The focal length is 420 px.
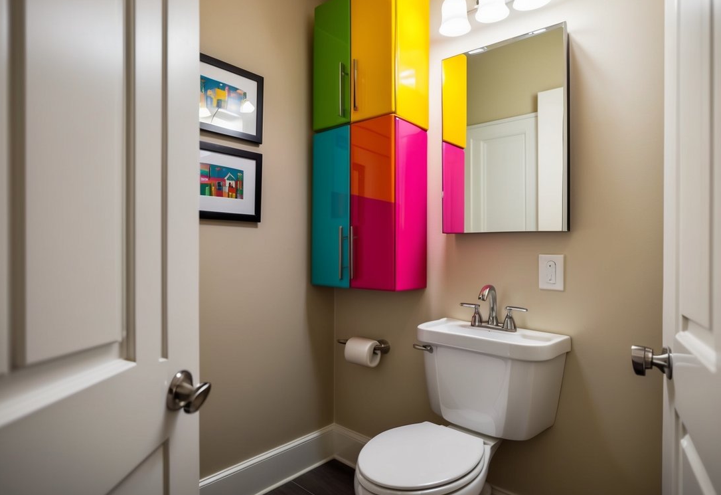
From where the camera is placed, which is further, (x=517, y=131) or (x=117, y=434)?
(x=517, y=131)

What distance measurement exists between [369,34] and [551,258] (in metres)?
1.22

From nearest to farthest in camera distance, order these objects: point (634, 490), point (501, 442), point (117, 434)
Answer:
1. point (117, 434)
2. point (634, 490)
3. point (501, 442)

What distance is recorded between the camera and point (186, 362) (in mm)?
724

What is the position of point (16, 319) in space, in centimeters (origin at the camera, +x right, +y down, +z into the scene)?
(-34, 7, 42)

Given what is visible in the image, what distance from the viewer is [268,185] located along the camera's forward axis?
1962 mm

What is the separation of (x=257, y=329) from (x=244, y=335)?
7cm

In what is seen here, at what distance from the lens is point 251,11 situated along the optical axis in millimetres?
1877

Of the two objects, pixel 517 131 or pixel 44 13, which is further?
pixel 517 131

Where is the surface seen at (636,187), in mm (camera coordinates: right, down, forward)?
(939, -206, 1390)

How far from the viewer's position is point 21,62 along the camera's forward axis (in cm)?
41

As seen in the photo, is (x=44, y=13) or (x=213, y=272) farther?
(x=213, y=272)

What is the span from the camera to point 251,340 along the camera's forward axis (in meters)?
1.92

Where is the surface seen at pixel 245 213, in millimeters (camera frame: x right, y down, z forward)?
(-507, -150, 1841)

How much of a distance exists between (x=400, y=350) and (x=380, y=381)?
216mm

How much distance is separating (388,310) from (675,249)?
54.6 inches

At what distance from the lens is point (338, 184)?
77.6 inches

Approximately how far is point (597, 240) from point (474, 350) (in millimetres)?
594

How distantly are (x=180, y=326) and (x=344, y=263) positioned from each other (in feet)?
4.16

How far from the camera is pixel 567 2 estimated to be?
154 centimetres

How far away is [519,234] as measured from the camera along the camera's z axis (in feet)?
5.42

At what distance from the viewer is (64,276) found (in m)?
0.47

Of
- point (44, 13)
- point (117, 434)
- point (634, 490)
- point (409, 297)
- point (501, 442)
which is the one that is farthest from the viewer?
point (409, 297)
